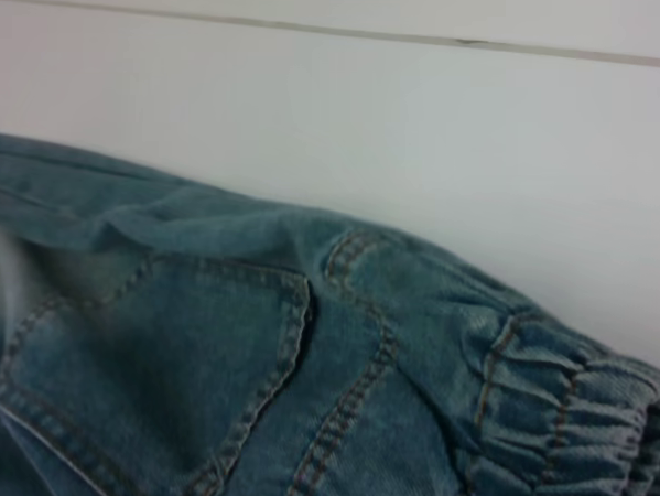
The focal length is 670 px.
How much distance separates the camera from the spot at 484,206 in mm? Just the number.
295
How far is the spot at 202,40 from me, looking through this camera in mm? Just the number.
402
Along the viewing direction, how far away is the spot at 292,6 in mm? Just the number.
390
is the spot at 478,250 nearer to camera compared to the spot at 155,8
Yes
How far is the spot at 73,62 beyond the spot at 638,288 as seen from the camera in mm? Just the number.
173
